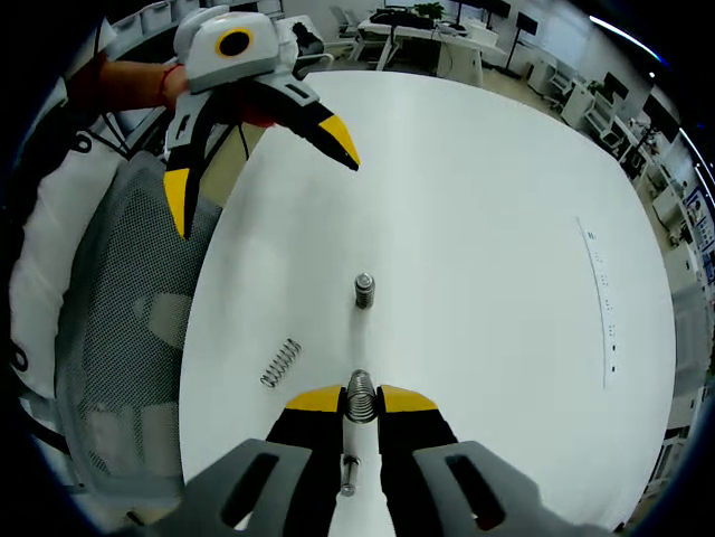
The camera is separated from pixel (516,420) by 17.8 centimeters.
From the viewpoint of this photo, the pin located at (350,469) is 16.2 centimeters away.
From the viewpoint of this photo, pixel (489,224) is 26.5 centimeters away.
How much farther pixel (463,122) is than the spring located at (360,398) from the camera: 25.2 centimeters.
